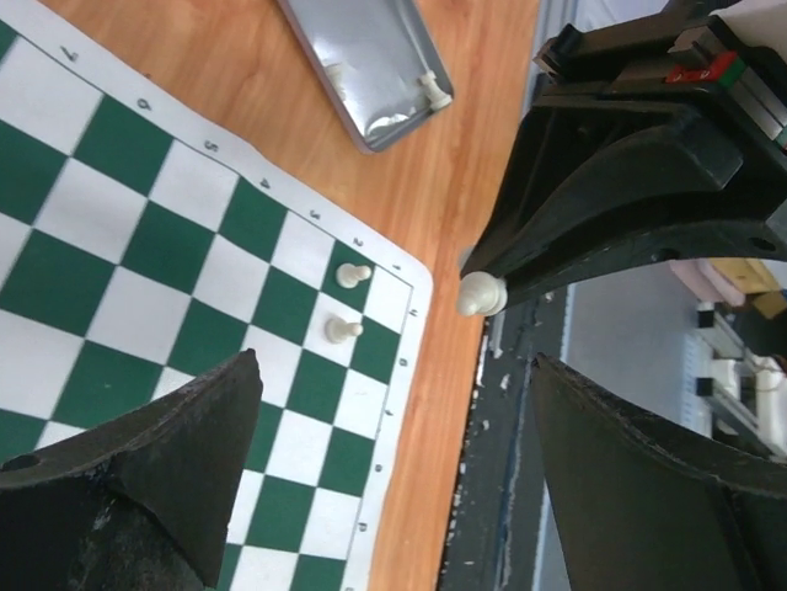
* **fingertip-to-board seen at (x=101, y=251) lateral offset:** Left 13.7 cm
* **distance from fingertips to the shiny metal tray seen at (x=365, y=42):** 30.4 cm
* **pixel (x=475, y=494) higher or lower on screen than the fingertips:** Lower
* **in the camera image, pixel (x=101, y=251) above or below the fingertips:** Above
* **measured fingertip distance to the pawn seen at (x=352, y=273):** 19.1 cm
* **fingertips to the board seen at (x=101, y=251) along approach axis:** 9.1 cm
